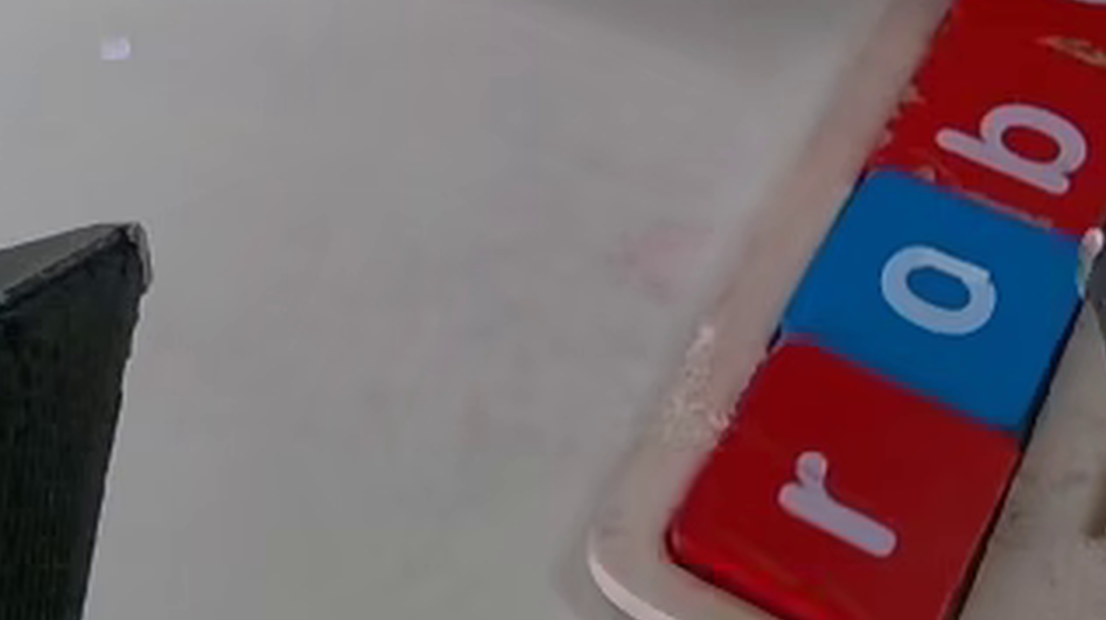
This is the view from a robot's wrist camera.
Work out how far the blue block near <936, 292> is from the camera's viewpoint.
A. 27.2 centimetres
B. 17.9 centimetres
B
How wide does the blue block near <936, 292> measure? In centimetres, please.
3.2 centimetres
